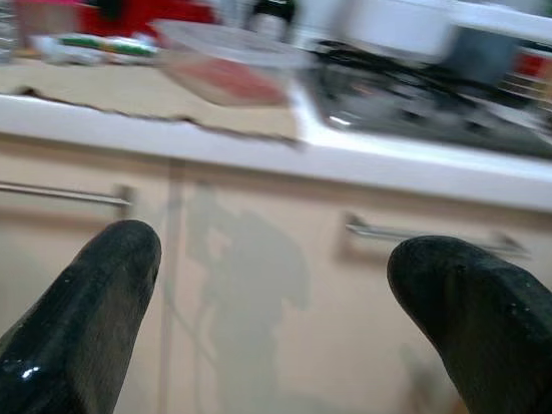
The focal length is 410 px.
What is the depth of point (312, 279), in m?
0.474
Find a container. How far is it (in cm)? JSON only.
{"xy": [230, 65], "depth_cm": 40.9}
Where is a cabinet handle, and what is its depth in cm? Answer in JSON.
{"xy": [506, 246], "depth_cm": 44.6}
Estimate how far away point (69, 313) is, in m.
0.062
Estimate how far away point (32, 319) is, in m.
0.062
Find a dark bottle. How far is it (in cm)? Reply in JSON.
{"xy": [272, 15], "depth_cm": 73.0}
